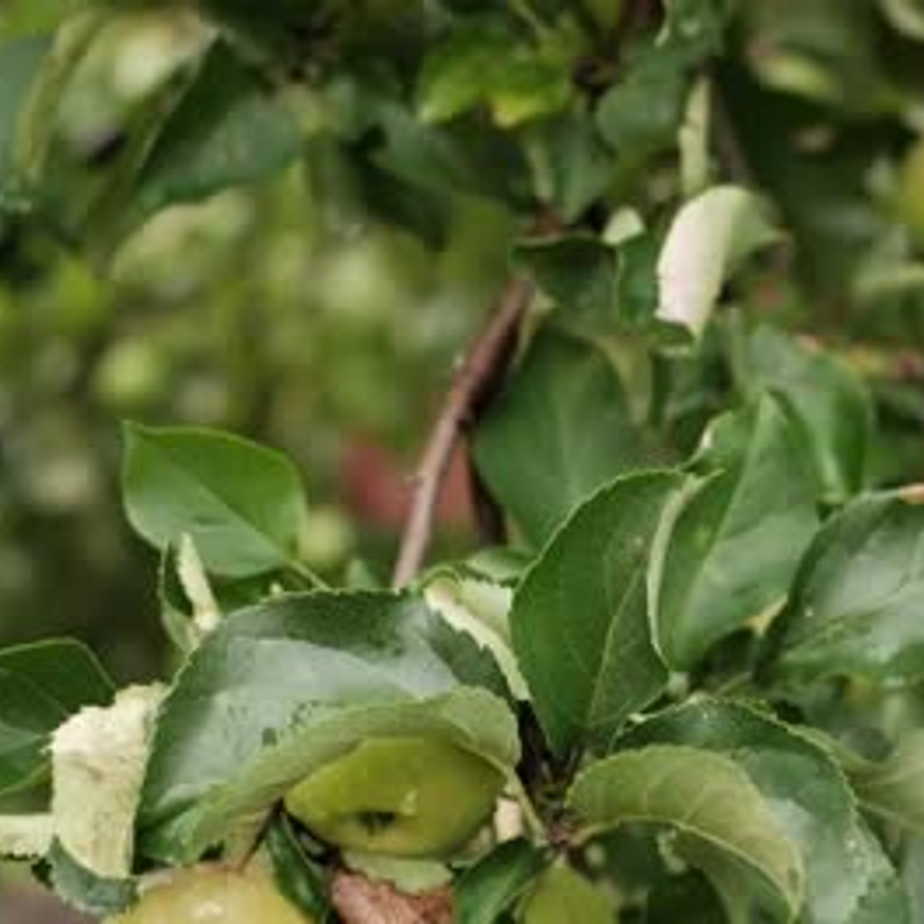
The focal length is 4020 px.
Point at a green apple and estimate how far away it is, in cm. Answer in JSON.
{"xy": [400, 799], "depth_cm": 101.3}
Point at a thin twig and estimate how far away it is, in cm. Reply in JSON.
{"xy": [456, 425], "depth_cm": 122.1}
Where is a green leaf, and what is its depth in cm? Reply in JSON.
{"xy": [292, 701], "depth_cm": 100.8}
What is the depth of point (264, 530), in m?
1.124
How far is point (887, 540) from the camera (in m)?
1.146
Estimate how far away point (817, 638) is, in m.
1.140
